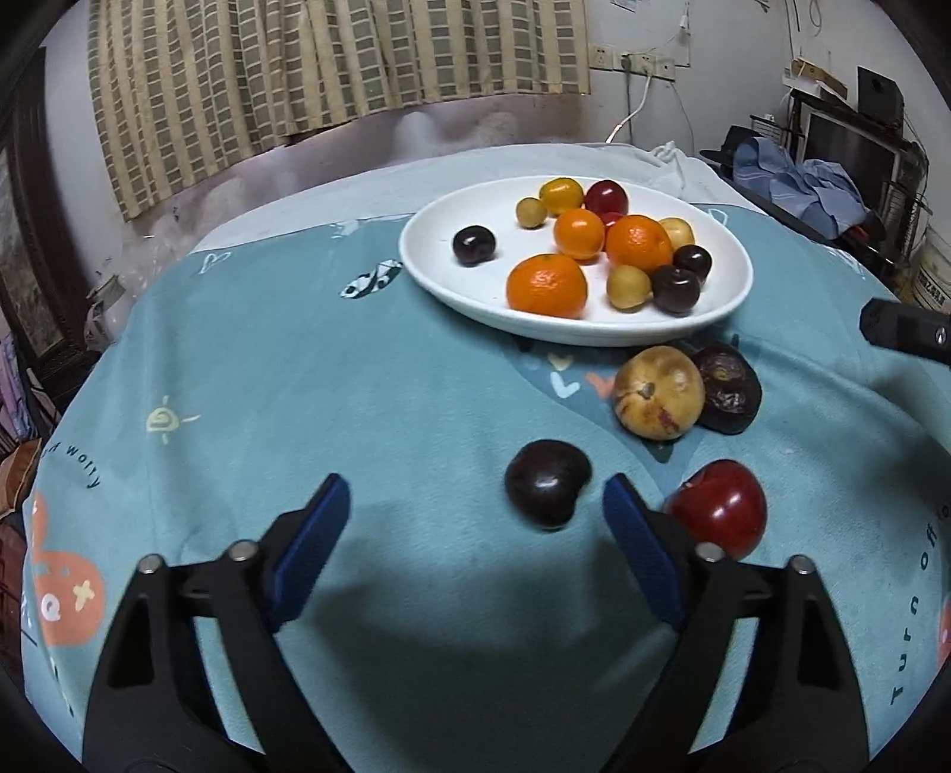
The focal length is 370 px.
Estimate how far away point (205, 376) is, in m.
0.210
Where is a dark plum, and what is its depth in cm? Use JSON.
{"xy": [547, 491], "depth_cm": 11.9}
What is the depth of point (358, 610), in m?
0.110
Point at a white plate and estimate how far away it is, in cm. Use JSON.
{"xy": [440, 261], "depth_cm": 25.7}
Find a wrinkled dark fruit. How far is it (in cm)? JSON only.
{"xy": [729, 389], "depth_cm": 14.0}
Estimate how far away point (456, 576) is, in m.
0.119
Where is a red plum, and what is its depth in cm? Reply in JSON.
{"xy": [723, 509], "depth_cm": 9.3}
